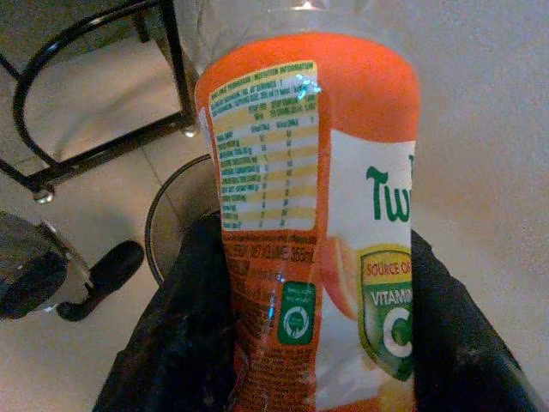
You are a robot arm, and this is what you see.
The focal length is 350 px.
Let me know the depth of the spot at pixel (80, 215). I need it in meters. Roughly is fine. 0.69 m.
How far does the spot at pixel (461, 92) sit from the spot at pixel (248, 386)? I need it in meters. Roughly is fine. 0.21 m.
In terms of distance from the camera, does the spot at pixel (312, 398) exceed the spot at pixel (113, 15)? Nope.
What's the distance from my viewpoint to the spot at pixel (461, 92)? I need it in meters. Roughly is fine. 0.20 m.
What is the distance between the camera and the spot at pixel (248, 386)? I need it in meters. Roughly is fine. 0.06 m.
